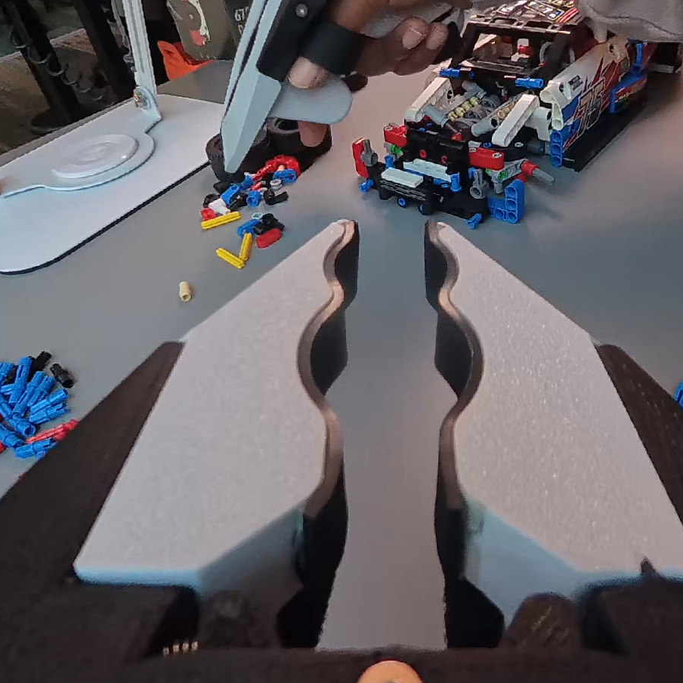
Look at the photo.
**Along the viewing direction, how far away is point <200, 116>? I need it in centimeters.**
50cm

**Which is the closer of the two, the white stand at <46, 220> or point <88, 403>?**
Point <88, 403>

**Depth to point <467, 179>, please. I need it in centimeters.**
34cm

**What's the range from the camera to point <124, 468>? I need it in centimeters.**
8cm

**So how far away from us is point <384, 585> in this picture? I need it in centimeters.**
20cm

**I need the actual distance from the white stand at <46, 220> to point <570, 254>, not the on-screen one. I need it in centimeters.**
34cm

